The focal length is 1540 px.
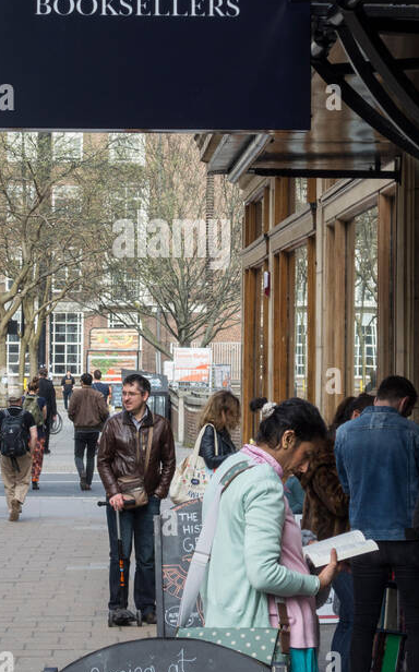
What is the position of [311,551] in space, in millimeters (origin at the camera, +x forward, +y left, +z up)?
(5602, -368, -777)

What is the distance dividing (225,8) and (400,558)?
133 inches

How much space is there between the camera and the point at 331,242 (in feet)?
49.8

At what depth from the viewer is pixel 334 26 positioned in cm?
623

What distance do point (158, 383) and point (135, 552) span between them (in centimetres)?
3779

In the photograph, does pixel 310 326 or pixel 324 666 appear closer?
pixel 324 666

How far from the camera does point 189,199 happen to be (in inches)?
1963

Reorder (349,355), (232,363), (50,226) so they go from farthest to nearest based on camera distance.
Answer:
(232,363) → (50,226) → (349,355)

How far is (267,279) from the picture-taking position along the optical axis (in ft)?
70.8

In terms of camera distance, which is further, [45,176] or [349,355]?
[45,176]

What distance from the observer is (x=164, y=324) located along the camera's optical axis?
5474cm

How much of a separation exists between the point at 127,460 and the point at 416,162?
3133 millimetres

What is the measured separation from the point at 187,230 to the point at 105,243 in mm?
2940

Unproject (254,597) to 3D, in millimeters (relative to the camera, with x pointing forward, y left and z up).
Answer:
(5456, -159, -918)

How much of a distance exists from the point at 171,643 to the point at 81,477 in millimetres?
22678

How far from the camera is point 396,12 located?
6547mm

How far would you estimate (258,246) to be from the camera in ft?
75.7

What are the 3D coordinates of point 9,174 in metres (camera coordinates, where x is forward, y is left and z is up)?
(41.95, 5.48, 4.43)

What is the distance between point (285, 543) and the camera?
18.4 ft

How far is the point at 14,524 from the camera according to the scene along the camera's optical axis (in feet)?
67.2

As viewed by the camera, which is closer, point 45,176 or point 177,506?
point 177,506

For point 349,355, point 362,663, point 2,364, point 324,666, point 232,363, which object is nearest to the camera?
point 362,663

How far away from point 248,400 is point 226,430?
12613 millimetres
